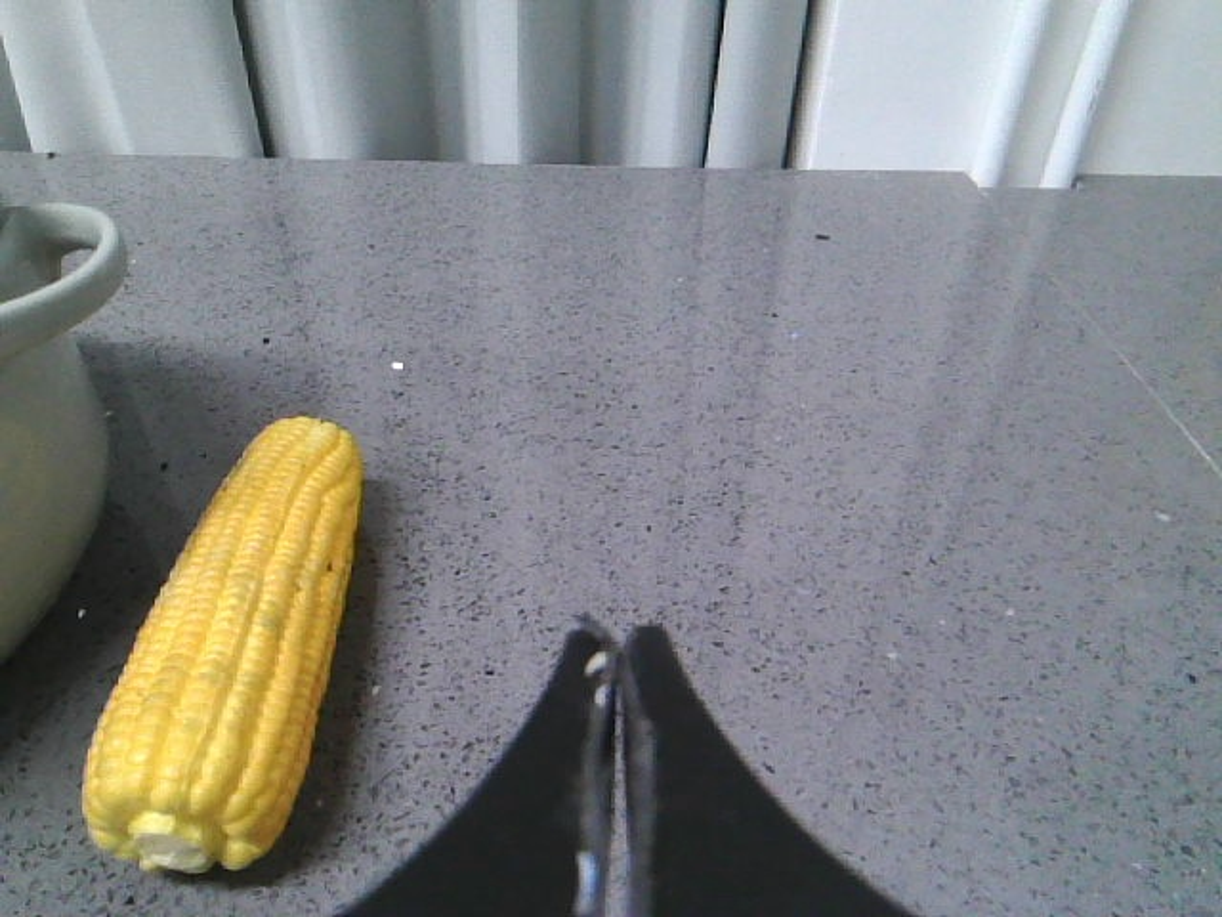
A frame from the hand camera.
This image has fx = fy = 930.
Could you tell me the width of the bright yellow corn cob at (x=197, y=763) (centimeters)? 4.9cm
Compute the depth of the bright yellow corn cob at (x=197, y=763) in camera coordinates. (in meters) 0.217m
